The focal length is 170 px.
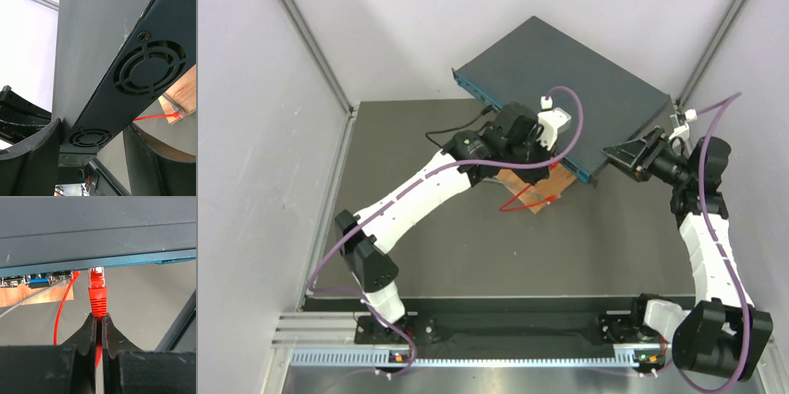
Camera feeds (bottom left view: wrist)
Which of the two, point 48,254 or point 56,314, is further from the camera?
point 56,314

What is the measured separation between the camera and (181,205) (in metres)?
0.10

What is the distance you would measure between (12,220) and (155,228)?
8.1 cm

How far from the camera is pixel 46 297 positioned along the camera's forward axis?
37.6cm

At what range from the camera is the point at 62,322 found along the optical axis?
39.1 centimetres

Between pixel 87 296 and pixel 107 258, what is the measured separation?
0.30 metres

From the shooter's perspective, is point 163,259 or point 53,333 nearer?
point 163,259

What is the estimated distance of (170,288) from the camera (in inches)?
16.61

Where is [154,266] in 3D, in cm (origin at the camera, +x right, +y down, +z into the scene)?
(14.1, -7.4, 41.6)

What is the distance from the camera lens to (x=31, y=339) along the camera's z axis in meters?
0.38

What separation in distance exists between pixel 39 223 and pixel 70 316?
316mm

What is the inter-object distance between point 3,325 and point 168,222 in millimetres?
392

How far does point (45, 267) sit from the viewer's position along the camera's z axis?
0.10 metres

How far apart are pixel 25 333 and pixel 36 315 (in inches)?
1.78

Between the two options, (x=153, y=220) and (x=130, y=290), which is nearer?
(x=153, y=220)

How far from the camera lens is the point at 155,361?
0.03 metres

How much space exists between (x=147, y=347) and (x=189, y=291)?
0.18 m

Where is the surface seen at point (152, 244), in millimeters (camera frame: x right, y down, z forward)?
(33, -31, 100)

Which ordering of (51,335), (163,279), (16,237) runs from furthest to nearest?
(163,279), (51,335), (16,237)

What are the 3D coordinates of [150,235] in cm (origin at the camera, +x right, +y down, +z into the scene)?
(3.1, -3.6, 10.0)

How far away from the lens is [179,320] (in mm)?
428

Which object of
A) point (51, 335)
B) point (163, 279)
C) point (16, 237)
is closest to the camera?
point (16, 237)

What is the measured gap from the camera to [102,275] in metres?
0.12
